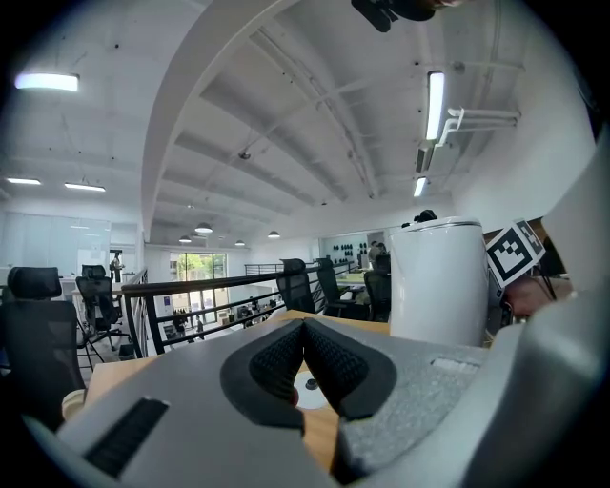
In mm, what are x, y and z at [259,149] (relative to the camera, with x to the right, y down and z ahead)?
(-999, -2179, 2870)

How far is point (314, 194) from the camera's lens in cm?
564.4

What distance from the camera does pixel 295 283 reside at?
4.852ft

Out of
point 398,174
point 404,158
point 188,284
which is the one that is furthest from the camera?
point 398,174

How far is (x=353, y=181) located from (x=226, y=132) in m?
3.916

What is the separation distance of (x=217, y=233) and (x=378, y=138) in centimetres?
703.9

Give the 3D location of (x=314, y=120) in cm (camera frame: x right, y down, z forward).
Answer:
(19.7, -230.2, 218.7)

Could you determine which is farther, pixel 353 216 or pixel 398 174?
pixel 353 216

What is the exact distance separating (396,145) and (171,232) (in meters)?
8.884

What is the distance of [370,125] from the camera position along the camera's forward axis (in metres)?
2.106

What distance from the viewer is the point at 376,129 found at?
217.2 cm

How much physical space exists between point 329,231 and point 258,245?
3.580 m

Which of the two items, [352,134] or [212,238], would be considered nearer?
[352,134]

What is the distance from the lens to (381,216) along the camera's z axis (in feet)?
16.694

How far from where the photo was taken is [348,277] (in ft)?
8.618

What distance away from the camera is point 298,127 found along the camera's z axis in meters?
2.353

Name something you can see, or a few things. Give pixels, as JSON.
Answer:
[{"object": "kettle", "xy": [438, 281]}]

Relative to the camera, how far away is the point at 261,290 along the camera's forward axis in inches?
308.21
